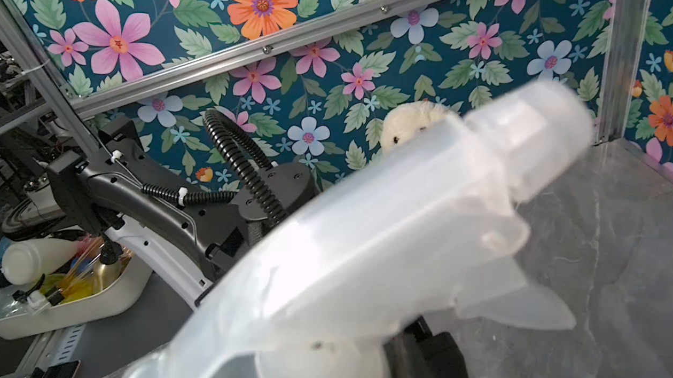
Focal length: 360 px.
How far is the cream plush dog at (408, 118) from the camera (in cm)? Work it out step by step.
True size ≈ 11.3 cm
Endpoints: (380, 136), (435, 103)
Size in pixels = sqrt((435 - 380)^2 + (136 - 103)^2) = 64 px
Distance from the camera = focal length * true size / size in pixels = 360 * 11.3 / 64 = 63.6 cm
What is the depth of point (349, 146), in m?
0.759
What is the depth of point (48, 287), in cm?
76.1
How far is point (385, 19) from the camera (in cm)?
63.6
